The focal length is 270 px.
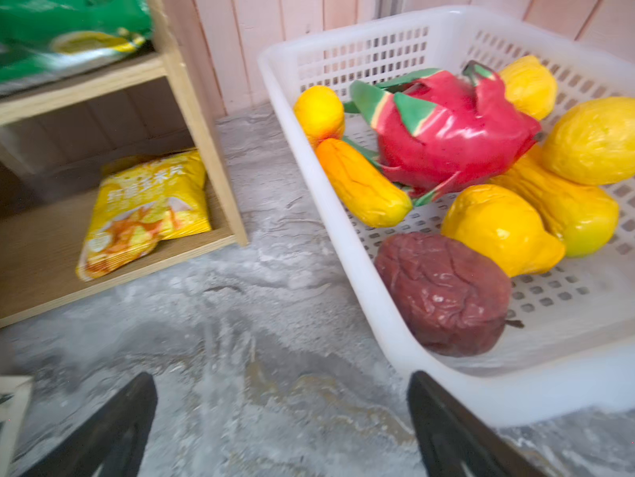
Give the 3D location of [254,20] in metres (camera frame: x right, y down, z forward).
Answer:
(-0.095, -0.306, 0.382)

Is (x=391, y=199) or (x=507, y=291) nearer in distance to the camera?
(x=507, y=291)

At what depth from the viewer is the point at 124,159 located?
11.24 inches

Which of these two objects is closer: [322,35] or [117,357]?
[117,357]

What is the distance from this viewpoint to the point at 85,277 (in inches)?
8.66

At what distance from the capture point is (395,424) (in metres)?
0.19

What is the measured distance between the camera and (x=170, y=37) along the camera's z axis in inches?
4.95

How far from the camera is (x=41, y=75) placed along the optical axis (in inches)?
4.20

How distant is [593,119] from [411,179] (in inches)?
4.55

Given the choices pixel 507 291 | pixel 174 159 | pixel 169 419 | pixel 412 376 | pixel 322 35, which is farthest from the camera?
pixel 322 35

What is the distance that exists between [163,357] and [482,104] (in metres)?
0.31

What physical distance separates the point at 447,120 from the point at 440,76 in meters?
0.04

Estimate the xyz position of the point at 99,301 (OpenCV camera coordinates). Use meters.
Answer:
(-0.215, 0.059, 0.236)

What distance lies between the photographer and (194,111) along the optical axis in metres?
0.15

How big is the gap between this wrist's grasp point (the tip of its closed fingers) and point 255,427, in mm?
120

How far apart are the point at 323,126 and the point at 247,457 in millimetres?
283

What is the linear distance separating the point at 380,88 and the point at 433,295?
195 millimetres

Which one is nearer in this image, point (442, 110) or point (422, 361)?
point (422, 361)

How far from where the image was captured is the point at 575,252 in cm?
22.2

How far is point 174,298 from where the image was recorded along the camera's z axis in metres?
0.24

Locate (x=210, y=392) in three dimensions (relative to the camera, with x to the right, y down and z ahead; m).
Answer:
(-0.082, 0.110, 0.195)

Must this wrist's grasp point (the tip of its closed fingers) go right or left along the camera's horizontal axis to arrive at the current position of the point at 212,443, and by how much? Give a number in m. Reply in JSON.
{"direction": "left", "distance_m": 0.059}

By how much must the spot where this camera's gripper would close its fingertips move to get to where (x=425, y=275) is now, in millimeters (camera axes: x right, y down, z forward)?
(76, -28, 74)

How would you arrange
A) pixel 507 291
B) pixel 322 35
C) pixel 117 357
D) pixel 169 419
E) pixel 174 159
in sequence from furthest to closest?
pixel 322 35, pixel 174 159, pixel 117 357, pixel 169 419, pixel 507 291

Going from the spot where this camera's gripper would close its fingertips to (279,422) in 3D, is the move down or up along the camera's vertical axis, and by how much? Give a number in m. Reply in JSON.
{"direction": "down", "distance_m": 0.071}

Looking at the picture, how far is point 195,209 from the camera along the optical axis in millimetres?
237

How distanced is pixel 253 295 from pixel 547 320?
231mm
